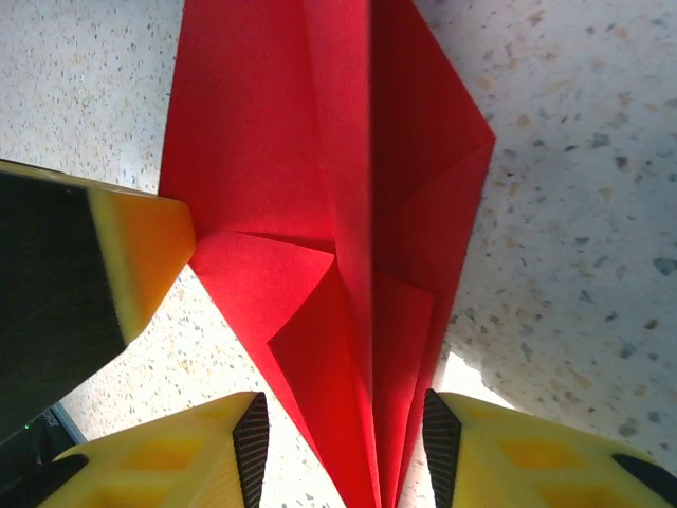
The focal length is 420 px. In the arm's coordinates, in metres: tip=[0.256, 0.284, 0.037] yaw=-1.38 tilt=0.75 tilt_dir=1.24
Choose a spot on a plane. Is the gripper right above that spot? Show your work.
Plane: at (317, 159)
Going straight down, the gripper lands at: (389, 385)
Gap right in the picture ~ -0.024 m
Gap up in the picture ~ 0.060 m
Picture right, in the arm's axes = (cos(yaw), sin(yaw)) = (cos(-1.38), sin(-1.38)) = (0.190, -0.982)
Picture up, in the arm's axes = (-sin(yaw), cos(yaw)) = (0.982, 0.190)
Move = gap right * picture right + gap up * picture up = -0.024 * (0.190, -0.982) + 0.060 * (0.982, 0.190) = (0.054, 0.035) m
Target = tip + move = (0.256, 0.284) + (0.054, 0.035) = (0.310, 0.319) m
Length of the move = sqrt(0.054**2 + 0.035**2) = 0.064 m
Lined up (within 0.02 m)? 0.064 >= 0.02, so no
